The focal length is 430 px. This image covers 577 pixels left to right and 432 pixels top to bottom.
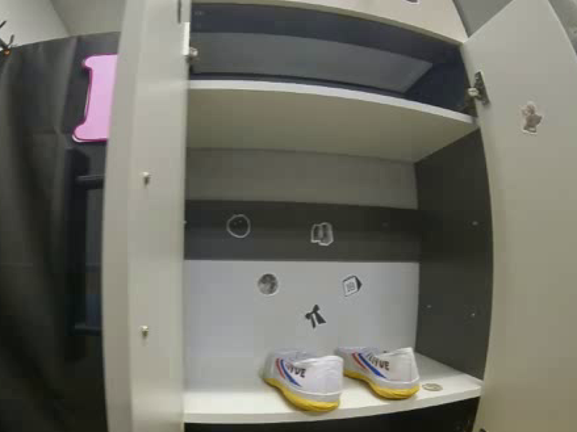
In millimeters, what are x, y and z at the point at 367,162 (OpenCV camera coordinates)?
(166, -129, 860)

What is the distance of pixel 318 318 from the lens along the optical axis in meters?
0.801

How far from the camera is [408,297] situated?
2.802 ft

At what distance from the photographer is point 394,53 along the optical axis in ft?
2.430

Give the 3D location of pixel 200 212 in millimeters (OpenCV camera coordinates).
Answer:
(-163, -10, 771)

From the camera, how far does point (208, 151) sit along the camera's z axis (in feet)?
2.571

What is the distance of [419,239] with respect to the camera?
0.867 metres

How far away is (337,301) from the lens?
816mm

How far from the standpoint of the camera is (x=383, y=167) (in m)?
0.870

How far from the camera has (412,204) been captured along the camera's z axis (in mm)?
882

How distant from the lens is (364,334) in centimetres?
82.0
